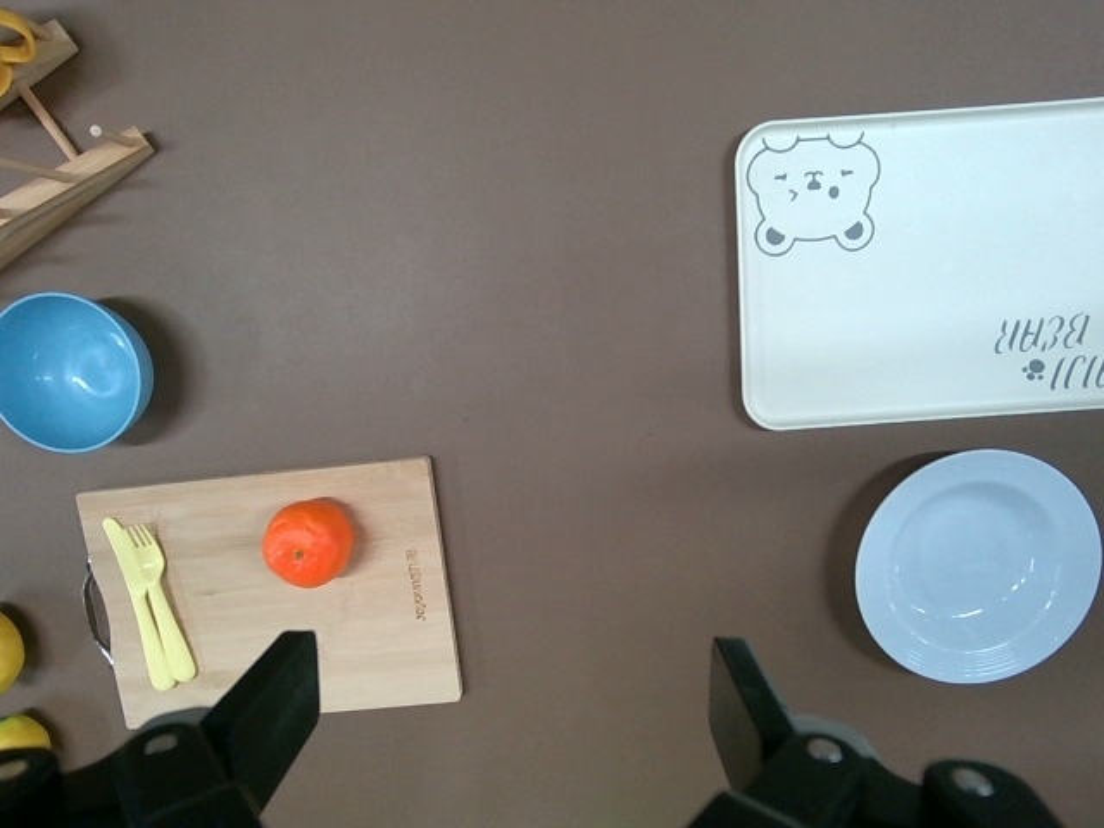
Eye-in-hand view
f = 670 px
> How wide is the orange located at column 307, row 535 where the fingers would close on it?
about 2.9 inches
